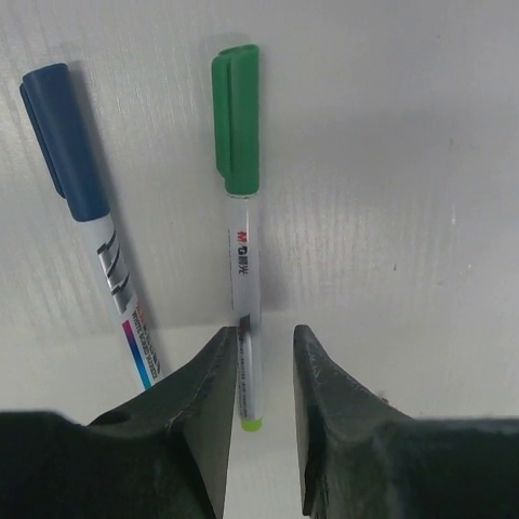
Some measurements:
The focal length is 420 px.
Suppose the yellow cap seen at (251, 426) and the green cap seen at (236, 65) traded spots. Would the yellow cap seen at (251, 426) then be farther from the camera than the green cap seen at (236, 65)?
No
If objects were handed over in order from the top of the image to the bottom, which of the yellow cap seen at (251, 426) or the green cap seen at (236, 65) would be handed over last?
The yellow cap
